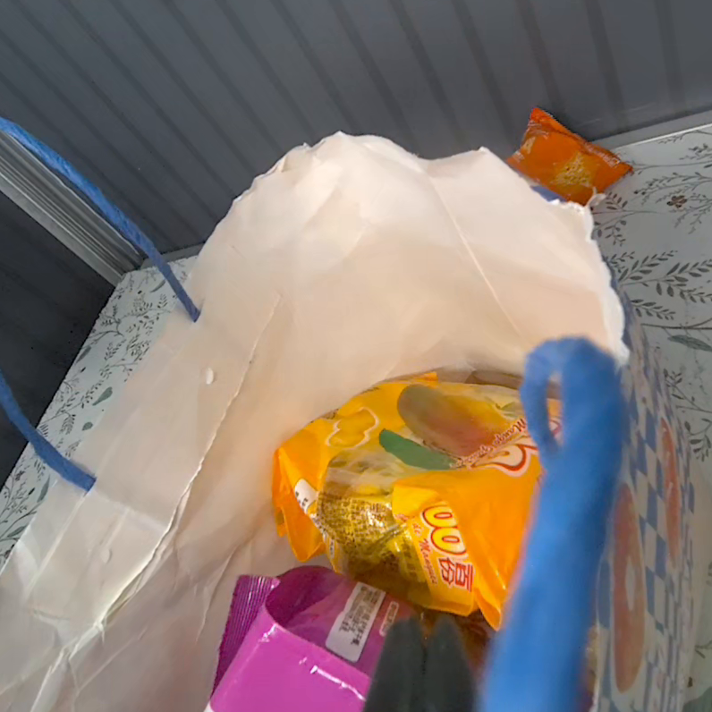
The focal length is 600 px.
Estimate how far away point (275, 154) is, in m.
0.752
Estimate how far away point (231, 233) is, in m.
0.273
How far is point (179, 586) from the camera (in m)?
0.257
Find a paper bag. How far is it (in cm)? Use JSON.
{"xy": [381, 265], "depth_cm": 30.4}
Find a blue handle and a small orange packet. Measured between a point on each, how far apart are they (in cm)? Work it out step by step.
Blue handle: at (530, 700), depth ≈ 8.0 cm
Small orange packet: at (555, 156), depth ≈ 57.5 cm
Difference across the image ≈ 21.5 cm
Depth difference = 57.5 - 8.0 = 49.5 cm
Distance = √(difference across the image² + depth difference²) = √(21.5² + 49.5²) = 54.0 cm
